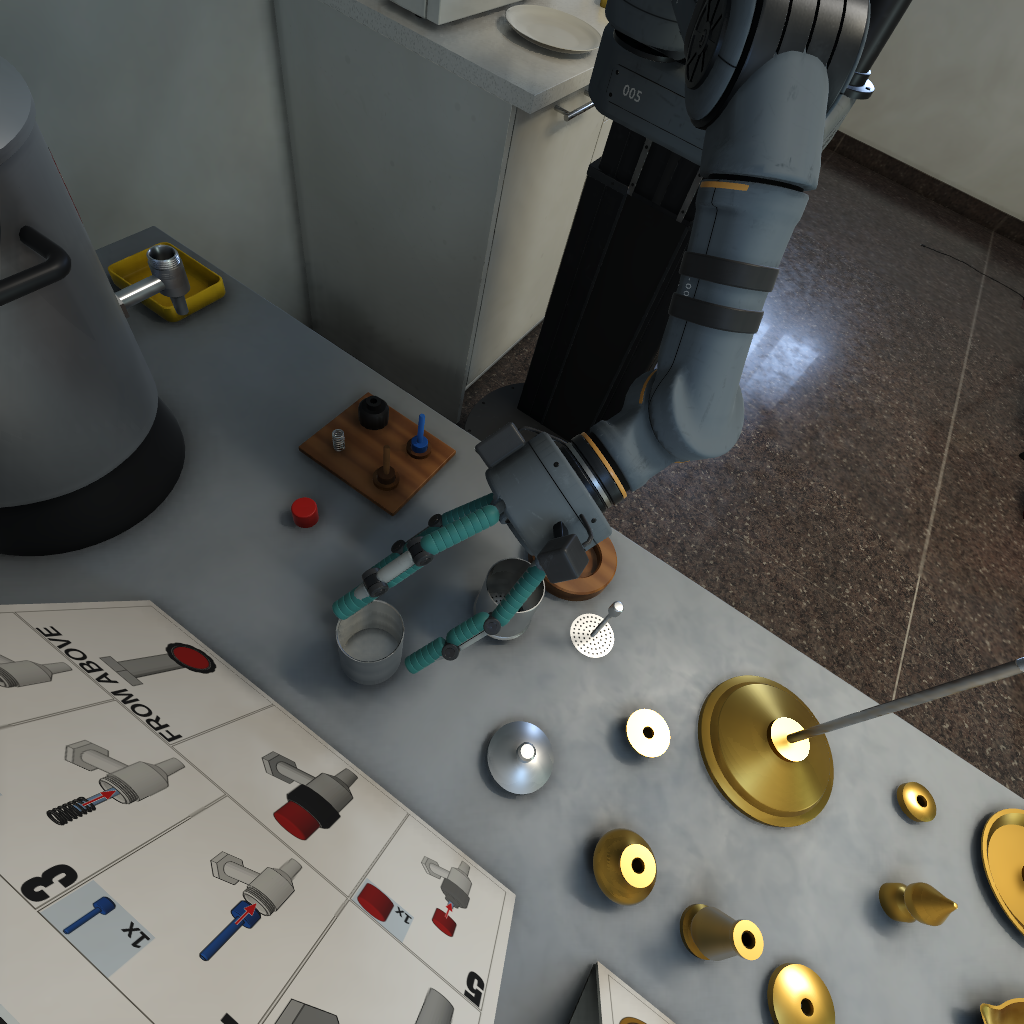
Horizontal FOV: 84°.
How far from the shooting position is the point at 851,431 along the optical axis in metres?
2.105

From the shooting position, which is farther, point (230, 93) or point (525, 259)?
point (525, 259)

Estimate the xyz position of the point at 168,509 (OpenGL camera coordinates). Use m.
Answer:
(-0.357, 0.003, -0.587)

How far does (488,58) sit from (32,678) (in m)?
1.177

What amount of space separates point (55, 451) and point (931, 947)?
872mm

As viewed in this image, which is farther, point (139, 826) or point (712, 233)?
point (712, 233)

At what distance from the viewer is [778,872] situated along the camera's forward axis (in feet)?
1.703

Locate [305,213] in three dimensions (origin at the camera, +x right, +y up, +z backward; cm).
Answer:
(-54.7, 79.0, -149.4)

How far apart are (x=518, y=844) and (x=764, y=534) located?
1.503m

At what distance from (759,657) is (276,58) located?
1501mm

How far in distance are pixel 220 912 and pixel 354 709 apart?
238 millimetres

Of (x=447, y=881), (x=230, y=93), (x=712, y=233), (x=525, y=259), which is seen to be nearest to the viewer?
(x=712, y=233)

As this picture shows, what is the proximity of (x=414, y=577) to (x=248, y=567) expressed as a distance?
0.545 ft

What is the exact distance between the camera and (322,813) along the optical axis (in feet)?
1.326

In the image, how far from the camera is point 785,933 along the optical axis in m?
0.494

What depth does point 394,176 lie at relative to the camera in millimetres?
1259

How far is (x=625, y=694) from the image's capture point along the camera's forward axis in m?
0.580

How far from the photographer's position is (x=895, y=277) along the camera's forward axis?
2807 millimetres

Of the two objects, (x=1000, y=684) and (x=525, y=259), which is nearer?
(x=525, y=259)

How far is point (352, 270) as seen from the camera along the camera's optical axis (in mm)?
1540

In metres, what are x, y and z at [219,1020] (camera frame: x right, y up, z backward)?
(-0.123, -0.214, -0.237)

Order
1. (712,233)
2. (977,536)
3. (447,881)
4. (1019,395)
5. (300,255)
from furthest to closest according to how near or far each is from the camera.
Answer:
(1019,395) > (977,536) > (300,255) > (447,881) > (712,233)

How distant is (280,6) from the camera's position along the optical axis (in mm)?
1139
